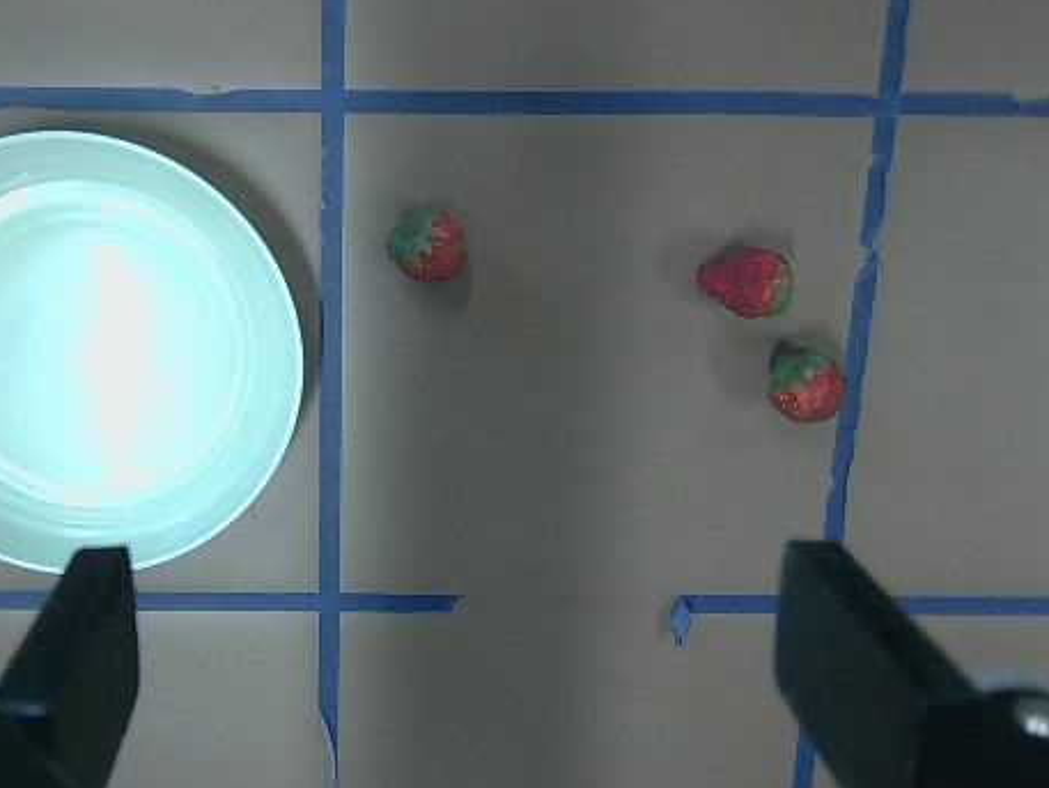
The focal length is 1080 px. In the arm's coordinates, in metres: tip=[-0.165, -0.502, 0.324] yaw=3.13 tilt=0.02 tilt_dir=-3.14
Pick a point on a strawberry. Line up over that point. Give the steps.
Strawberry: at (428, 240)
Spot straight below the gripper: (407, 263)
Gap right in the picture ≈ 0.009 m
Gap up in the picture ≈ 0.010 m
Picture right, in the arm's axes = (cos(yaw), sin(yaw)) = (cos(3.13), sin(3.13)) = (-1.000, 0.012)
Picture up, in the arm's axes = (-sin(yaw), cos(yaw)) = (-0.012, -1.000)
Move = gap right · picture right + gap up · picture up = 0.009 · (-1.000, 0.012) + 0.010 · (-0.012, -1.000) = (-0.009, -0.010) m
Target = tip + move = (-0.165, -0.502) + (-0.009, -0.010) = (-0.174, -0.512) m
Length of the move = √((-0.009)² + (-0.010)²) = 0.013 m
Already lined up (within 0.02 m)? 0.013 < 0.02, so yes
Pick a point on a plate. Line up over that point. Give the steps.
Plate: at (74, 341)
Spot straight below the gripper: (407, 263)
Gap right in the picture ≈ -0.147 m
Gap up in the picture ≈ -0.037 m
Picture right, in the arm's axes = (cos(yaw), sin(yaw)) = (cos(3.13), sin(3.13)) = (-1.000, 0.012)
Picture up, in the arm's axes = (-sin(yaw), cos(yaw)) = (-0.012, -1.000)
Move = gap right · picture right + gap up · picture up = -0.147 · (-1.000, 0.012) + (-0.037) · (-0.012, -1.000) = (0.147, 0.035) m
Target = tip + move = (-0.165, -0.502) + (0.147, 0.035) = (-0.018, -0.467) m
Length of the move = √(0.147² + 0.035²) = 0.151 m
Already lined up (within 0.02 m)? 0.151 ≥ 0.02, so no
